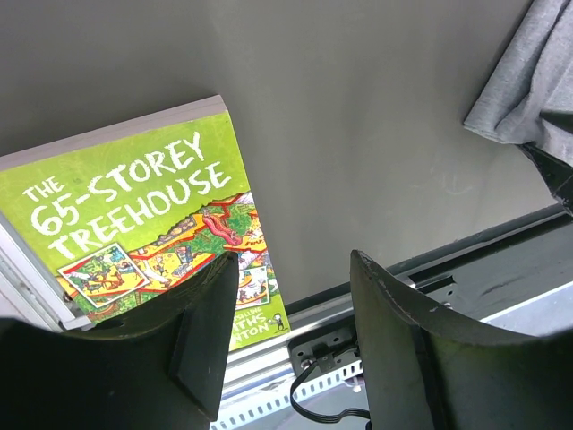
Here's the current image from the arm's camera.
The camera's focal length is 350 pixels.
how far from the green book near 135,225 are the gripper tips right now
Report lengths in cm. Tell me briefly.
11.2 centimeters away.
